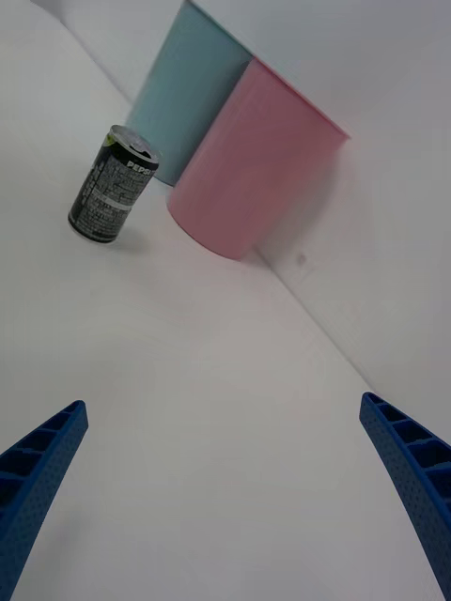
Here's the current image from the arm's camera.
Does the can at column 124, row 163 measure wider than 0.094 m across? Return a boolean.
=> False
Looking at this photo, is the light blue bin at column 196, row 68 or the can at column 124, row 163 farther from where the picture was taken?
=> Farther: the light blue bin
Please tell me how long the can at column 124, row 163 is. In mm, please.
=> That's around 110 mm.
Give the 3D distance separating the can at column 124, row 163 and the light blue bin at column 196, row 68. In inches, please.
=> 10.6 in
